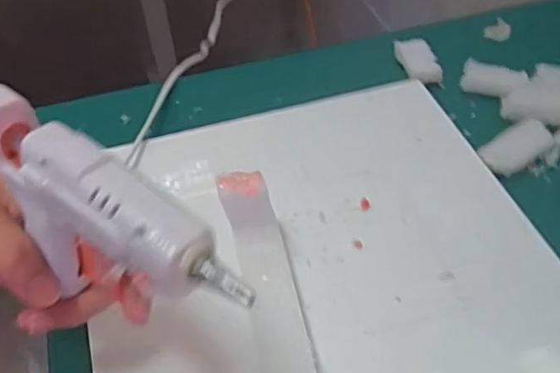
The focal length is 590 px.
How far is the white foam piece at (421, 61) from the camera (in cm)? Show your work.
Edges: (411, 38), (439, 84)
True span ~ 4.9 cm
Span in pixels = sqrt((439 - 411)**2 + (84 - 38)**2) = 54 px
Depth = focal length * true span / span in pixels = 590 * 4.9 / 54 = 53.5 cm
